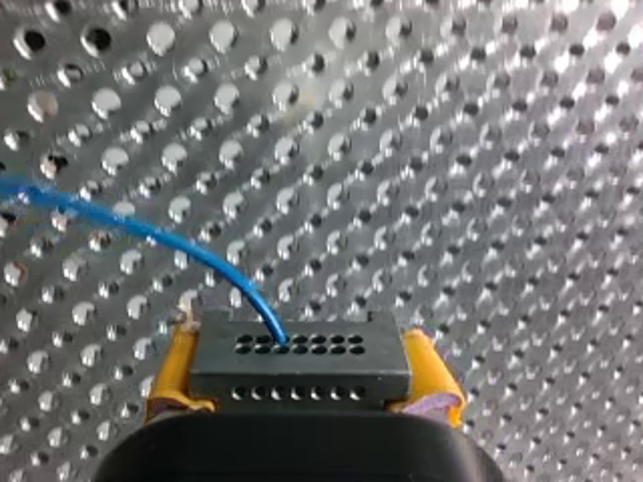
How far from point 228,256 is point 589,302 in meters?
0.17

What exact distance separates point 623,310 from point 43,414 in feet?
0.87

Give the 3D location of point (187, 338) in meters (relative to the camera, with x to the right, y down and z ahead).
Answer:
(-0.028, 0.021, 0.126)

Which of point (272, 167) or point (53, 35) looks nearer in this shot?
point (53, 35)

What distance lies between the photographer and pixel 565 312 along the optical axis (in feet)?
0.95

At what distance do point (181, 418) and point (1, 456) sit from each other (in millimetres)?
213

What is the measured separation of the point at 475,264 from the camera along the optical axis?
0.26 metres

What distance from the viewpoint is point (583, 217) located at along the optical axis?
0.27 meters

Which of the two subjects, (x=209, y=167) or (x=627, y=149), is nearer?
(x=209, y=167)

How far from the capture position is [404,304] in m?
0.26

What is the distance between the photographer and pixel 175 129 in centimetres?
20.8

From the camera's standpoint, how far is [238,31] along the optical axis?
7.87 inches

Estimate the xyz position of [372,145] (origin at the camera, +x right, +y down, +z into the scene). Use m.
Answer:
(0.019, -0.036, 0.228)

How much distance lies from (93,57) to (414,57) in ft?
0.36

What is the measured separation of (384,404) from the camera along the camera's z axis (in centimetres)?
11.5

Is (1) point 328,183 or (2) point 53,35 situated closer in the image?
(2) point 53,35

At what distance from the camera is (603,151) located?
0.26 metres

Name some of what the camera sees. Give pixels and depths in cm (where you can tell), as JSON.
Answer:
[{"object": "blue cable", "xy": [115, 213]}, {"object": "perforated counter", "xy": [517, 151], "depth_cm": 24.5}, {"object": "black connector", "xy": [302, 356], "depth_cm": 11.5}]
